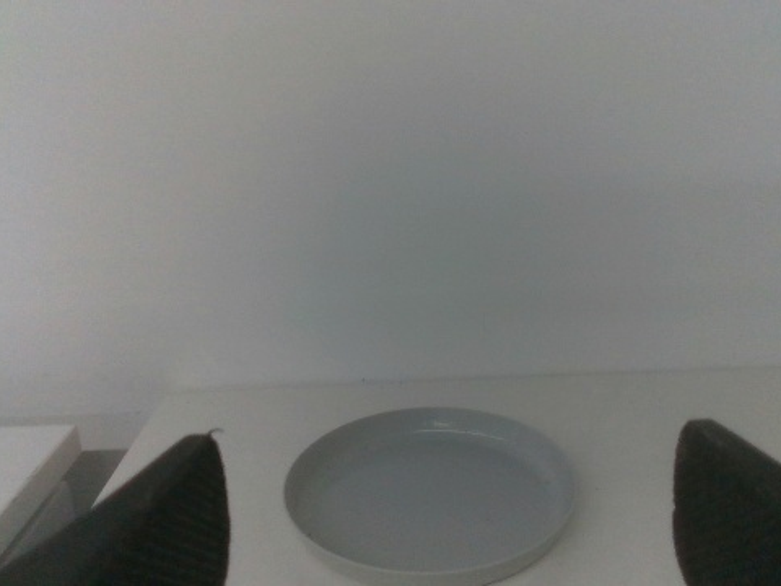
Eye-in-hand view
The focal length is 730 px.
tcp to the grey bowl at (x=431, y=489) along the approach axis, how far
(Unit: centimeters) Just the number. 30.2
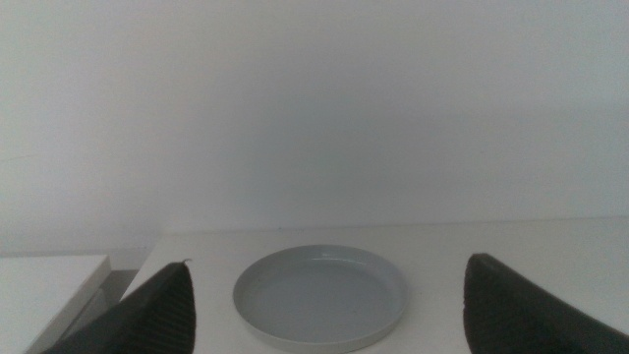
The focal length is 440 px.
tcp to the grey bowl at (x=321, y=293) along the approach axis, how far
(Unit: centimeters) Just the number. 30.5
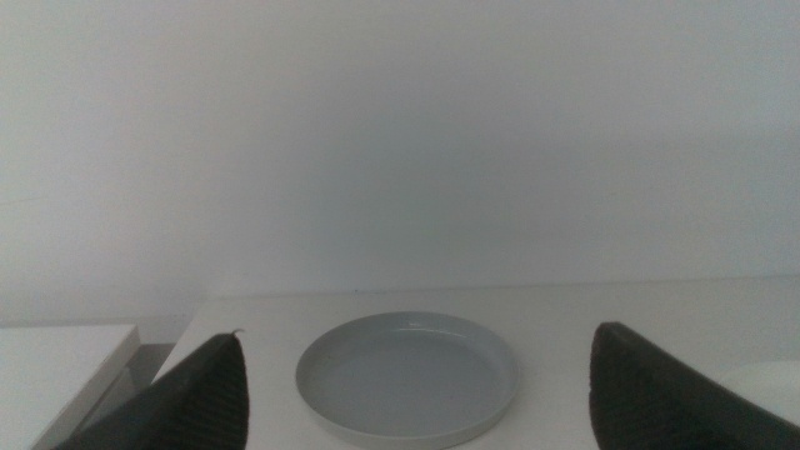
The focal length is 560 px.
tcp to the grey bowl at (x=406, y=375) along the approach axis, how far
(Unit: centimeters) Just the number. 30.1
